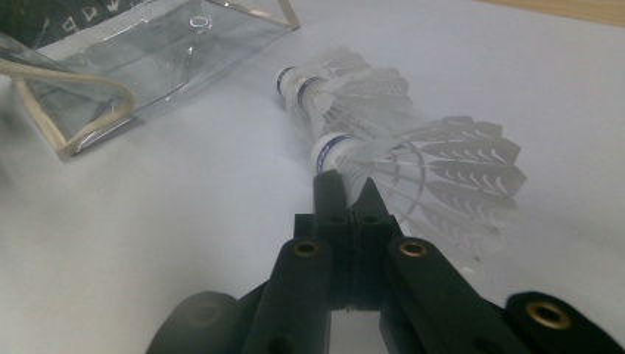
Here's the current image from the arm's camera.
1. Say which is more distant from the camera: point 553,310 or the held shuttlecock at 442,170.
Probably the held shuttlecock at 442,170.
2. Which is the closer of the two, point 56,180 or point 123,310?
It's point 123,310.
3. Please determine how far apart point 593,101 and point 56,180 are.
Looks like 14.7 inches.
